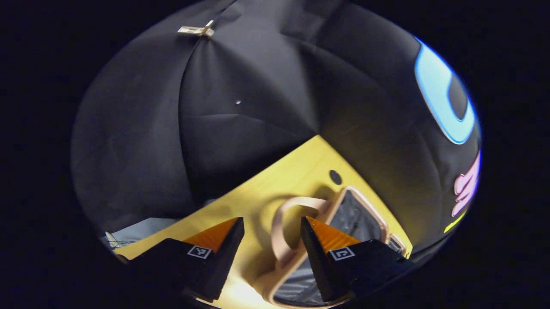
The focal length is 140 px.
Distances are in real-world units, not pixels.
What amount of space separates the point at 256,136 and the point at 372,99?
37.8 centimetres

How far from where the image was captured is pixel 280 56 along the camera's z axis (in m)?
0.290

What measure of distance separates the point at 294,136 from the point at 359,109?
0.830 feet

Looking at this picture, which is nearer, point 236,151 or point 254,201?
point 254,201

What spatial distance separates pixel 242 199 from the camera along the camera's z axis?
0.750 ft

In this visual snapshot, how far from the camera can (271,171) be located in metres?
0.297

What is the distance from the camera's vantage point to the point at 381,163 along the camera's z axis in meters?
0.339

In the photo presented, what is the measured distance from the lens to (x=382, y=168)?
0.343 metres

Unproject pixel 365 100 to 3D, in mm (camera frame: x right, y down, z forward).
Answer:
(235, -171, 274)

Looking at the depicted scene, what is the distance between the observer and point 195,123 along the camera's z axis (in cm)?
32.1

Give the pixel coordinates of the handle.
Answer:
(296, 201)

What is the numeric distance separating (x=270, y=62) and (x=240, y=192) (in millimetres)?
388

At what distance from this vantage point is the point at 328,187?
335mm

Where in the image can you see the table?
(275, 180)

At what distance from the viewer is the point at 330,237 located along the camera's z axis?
8.9 centimetres

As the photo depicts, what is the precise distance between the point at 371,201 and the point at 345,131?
29.3 centimetres

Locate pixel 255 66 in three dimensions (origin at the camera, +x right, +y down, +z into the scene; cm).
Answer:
(-5.4, -29.0, 30.3)

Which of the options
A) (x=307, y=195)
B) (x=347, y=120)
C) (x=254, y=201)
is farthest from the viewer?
(x=347, y=120)

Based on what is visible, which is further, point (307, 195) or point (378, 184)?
point (378, 184)
